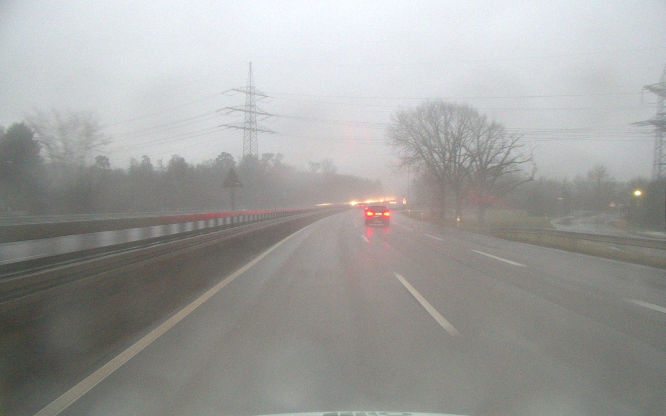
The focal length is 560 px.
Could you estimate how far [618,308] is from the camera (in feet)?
30.1

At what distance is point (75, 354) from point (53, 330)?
0.95 m

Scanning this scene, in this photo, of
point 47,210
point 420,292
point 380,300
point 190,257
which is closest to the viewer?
point 380,300

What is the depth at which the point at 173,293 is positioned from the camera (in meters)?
9.46

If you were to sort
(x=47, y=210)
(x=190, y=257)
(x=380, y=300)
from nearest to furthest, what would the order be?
(x=380, y=300)
(x=190, y=257)
(x=47, y=210)

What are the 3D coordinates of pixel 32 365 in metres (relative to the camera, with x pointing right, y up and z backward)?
(-2.83, -1.42, -5.17)

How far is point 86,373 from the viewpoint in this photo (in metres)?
5.24

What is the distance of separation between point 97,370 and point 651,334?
254 inches

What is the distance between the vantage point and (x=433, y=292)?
10407mm

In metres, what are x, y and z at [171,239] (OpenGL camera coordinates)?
(-3.70, -0.74, -12.44)

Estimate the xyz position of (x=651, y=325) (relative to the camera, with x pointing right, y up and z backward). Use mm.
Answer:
(4302, -1589, -7698)

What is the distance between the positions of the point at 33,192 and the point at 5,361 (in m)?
43.1

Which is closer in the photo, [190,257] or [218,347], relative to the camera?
[218,347]

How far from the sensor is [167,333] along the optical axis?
6717mm

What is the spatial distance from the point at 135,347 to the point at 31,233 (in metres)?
1.76

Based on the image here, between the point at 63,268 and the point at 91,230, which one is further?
the point at 91,230

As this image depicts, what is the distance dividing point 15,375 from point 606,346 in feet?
19.9

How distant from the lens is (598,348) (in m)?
6.34

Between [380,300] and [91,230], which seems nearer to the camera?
[91,230]

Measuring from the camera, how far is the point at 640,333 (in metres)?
7.07

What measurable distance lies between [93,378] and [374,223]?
3834 cm

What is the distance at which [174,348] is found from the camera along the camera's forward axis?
601 cm

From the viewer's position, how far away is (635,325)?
7.74 metres
